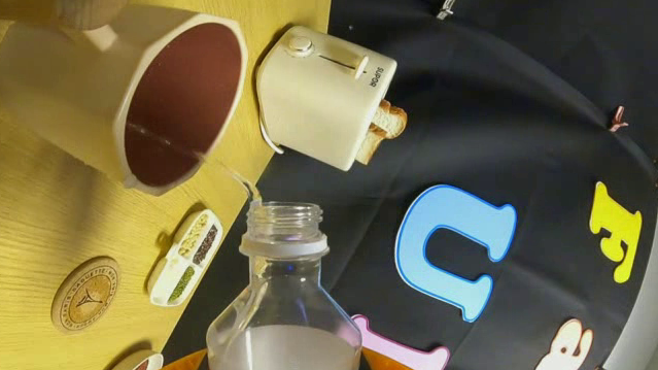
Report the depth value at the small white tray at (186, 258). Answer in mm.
366
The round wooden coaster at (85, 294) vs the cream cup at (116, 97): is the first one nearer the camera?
nope
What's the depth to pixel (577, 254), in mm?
785
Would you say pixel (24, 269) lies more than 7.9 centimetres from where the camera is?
yep
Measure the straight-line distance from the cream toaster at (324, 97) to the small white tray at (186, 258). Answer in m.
0.276
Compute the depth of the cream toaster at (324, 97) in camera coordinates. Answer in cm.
39.5
